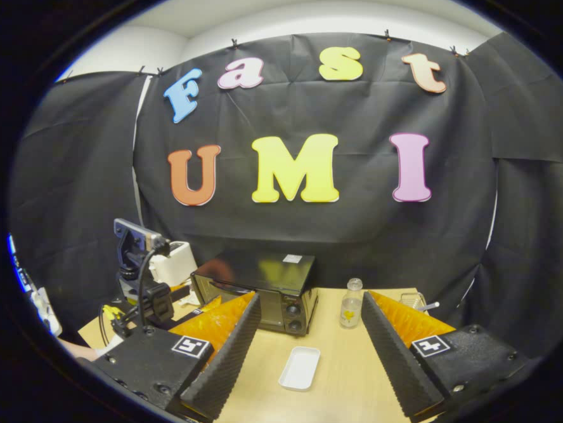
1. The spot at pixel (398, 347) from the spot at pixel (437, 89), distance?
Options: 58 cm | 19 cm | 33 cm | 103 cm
103 cm
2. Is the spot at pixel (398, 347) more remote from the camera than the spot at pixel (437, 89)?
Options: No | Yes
No
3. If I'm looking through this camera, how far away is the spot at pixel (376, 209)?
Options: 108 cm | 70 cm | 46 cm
70 cm
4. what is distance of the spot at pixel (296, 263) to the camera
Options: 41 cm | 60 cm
60 cm
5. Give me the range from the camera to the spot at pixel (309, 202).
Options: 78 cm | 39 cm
78 cm
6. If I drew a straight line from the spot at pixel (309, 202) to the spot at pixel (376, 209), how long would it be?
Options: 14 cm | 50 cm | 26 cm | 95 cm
26 cm
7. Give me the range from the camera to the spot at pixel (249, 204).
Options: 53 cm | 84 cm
84 cm
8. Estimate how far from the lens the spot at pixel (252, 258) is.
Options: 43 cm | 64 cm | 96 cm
64 cm
